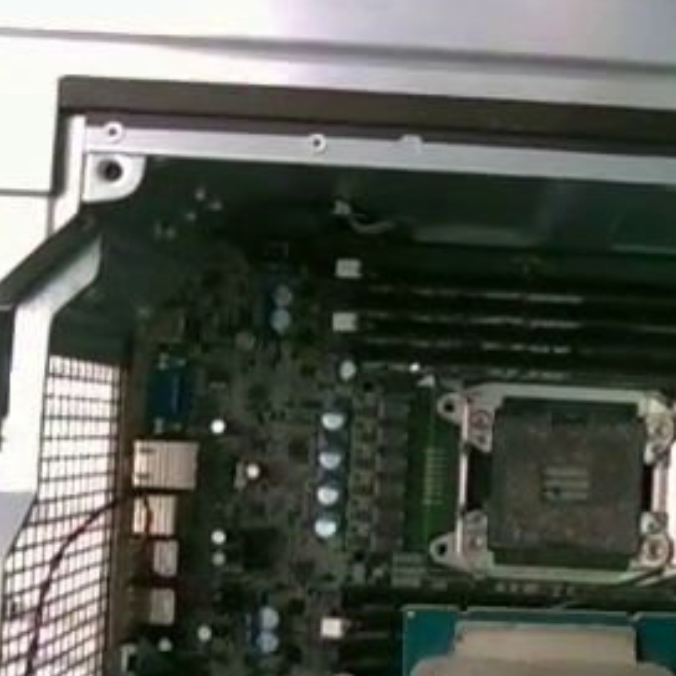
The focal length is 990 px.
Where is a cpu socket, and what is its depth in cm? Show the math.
Location: (572, 473)
Endpoints: (559, 577), (569, 388)
Size in the image = sqrt((569 - 559)**2 + (577 - 388)**2) = 189 px
Physical size ~ 7.4 cm
Distance from the camera = focal length * physical size / size in the image = 990 * 7.4 / 189 = 38.8 cm
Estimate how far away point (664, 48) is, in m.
0.42
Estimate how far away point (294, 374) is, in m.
0.39
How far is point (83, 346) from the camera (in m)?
0.31
